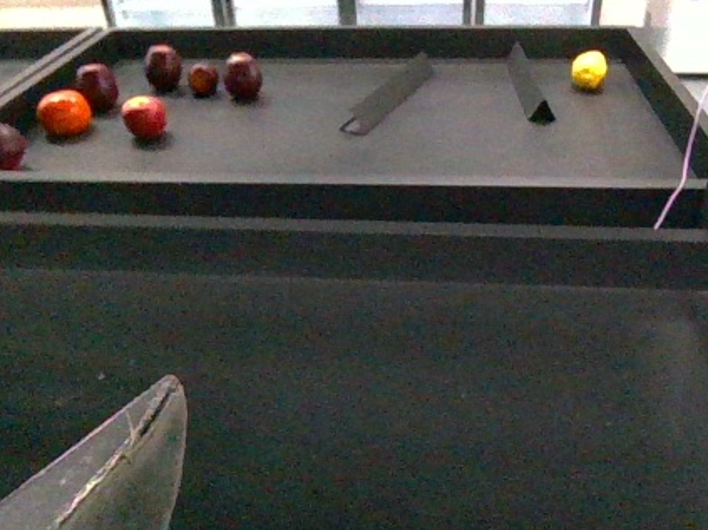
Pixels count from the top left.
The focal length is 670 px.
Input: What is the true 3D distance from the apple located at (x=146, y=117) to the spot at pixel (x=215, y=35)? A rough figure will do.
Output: Around 44 centimeters, point to point.
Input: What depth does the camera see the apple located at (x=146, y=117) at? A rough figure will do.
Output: 115 centimeters, roughly.
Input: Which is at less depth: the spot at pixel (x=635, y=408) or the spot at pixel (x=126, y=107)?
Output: The spot at pixel (x=635, y=408).
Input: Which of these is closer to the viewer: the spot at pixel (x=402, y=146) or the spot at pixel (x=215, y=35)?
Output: The spot at pixel (x=402, y=146) is closer to the camera.
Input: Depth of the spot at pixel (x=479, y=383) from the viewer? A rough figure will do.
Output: 66 centimeters or so.
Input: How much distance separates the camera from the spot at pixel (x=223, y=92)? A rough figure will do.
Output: It's 134 centimeters away.
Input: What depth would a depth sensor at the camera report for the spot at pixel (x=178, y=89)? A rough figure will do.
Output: Estimated at 138 centimeters.
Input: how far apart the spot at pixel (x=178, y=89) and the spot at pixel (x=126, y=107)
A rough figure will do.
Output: approx 24 centimeters
